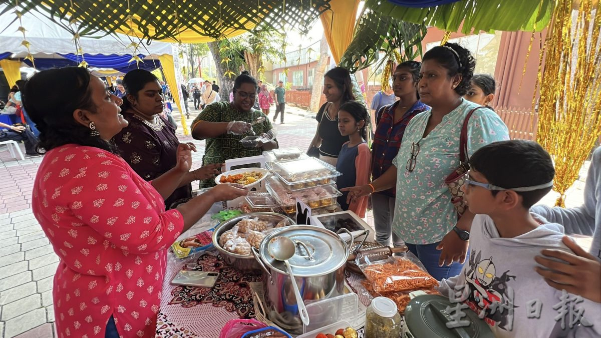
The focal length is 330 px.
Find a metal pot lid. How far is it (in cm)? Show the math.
Position in the image: (316, 247)
Opposite edges: (259, 249), (348, 253)
Span in the image = sqrt((348 - 259)^2 + (253 - 249)^2) = 89 px
Physical span: about 27.3 cm
Depth = focal length * physical span / span in the image = 330 * 27.3 / 89 = 101.2 cm
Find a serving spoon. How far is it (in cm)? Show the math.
Position in the image: (285, 254)
Opposite edges: (278, 237), (307, 325)
Span in the image = sqrt((307 - 278)^2 + (325 - 237)^2) = 93 px
Physical span: about 27.6 cm
Depth = focal length * physical span / span in the image = 330 * 27.6 / 93 = 97.9 cm
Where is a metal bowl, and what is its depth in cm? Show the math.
Position in the image: (240, 258)
Opposite edges: (224, 260), (271, 212)
Span in the image = sqrt((271 - 224)^2 + (260 - 212)^2) = 67 px
Physical span: about 24.6 cm
Depth = focal length * physical span / span in the image = 330 * 24.6 / 67 = 121.2 cm
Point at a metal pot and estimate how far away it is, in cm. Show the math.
Position in the image: (305, 271)
Opposite edges: (269, 319), (341, 229)
Span in the image = sqrt((341 - 269)^2 + (319 - 229)^2) = 115 px
Physical span: about 33.4 cm
Depth = focal length * physical span / span in the image = 330 * 33.4 / 115 = 95.8 cm
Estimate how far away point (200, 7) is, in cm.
141.8
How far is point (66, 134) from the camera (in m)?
0.98
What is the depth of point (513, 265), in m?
0.93
